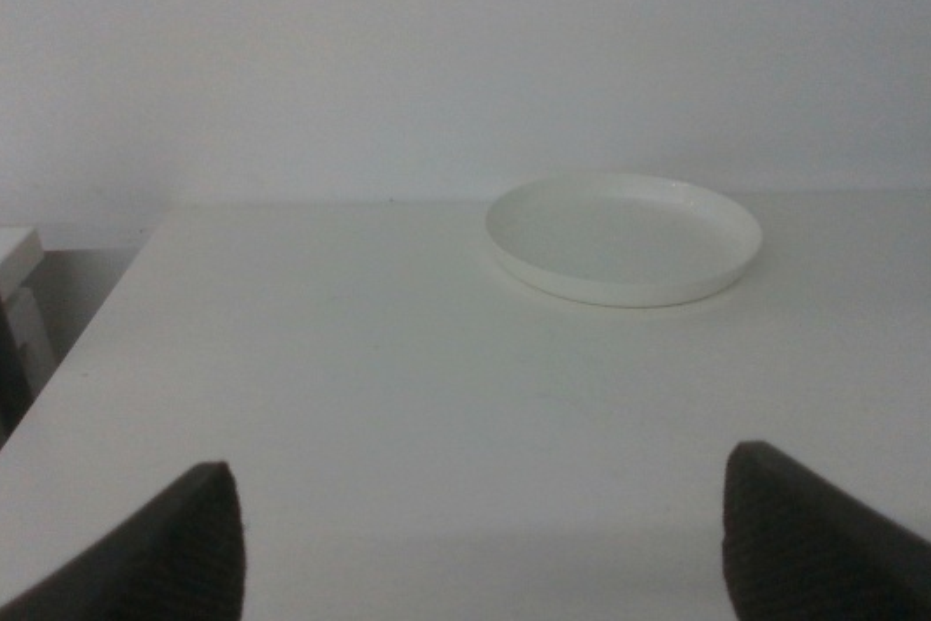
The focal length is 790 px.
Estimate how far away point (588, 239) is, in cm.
56.2
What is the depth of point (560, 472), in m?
0.358
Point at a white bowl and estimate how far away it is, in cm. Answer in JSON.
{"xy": [623, 241], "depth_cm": 55.8}
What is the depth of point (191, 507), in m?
0.098
